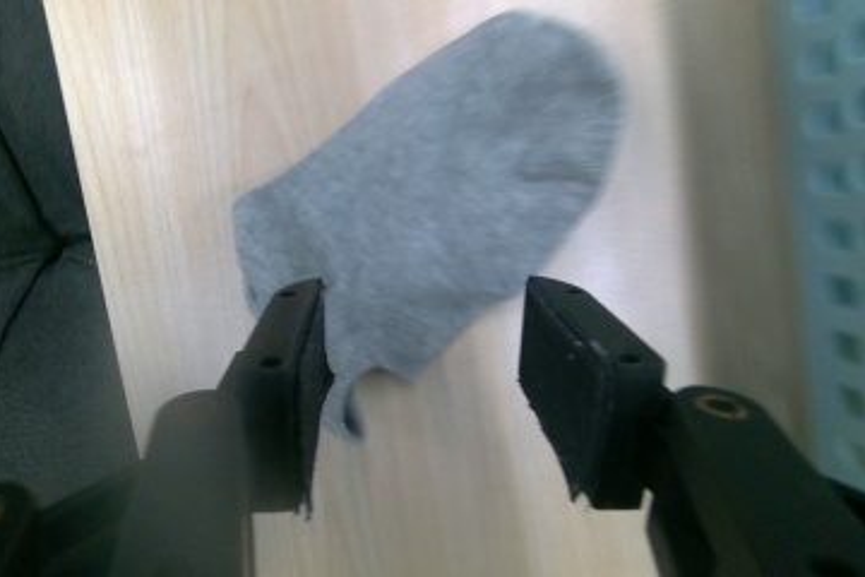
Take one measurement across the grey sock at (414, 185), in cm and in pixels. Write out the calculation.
Real size ≈ 7.8 cm
Opposite edges: (353, 118), (513, 294)
Size in pixels = √((513 - 353)² + (294 - 118)²) = 238 px
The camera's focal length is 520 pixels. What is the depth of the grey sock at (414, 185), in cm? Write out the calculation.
Distance from the camera = focal length × real size / size in pixels = 520 × 7.8 / 238 = 17.0 cm
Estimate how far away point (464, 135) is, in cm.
16.6
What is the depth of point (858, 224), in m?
0.129
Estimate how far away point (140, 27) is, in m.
0.180
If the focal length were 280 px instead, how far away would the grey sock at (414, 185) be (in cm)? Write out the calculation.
Distance from the camera = focal length × real size / size in pixels = 280 × 7.8 / 238 = 9.2 cm
